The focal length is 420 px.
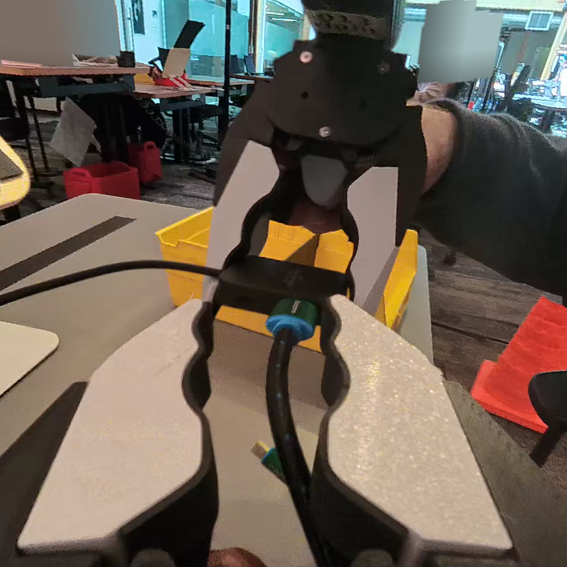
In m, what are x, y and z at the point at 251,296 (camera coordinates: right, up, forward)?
(-0.016, -0.008, 0.197)

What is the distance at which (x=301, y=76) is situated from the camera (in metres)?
0.234

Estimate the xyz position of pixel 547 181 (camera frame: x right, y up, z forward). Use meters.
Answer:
(0.189, 0.069, 0.325)

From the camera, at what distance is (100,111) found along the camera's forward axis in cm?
325.6

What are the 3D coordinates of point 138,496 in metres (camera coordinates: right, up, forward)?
(-0.024, -0.035, 0.063)

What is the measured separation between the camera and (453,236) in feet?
1.145

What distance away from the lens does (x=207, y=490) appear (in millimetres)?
68

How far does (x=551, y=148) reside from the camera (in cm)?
32.7

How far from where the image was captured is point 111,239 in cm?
75.2

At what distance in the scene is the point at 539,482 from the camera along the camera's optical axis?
0.068m

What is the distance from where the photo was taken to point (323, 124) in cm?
22.8

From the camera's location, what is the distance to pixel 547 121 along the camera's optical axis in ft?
17.267
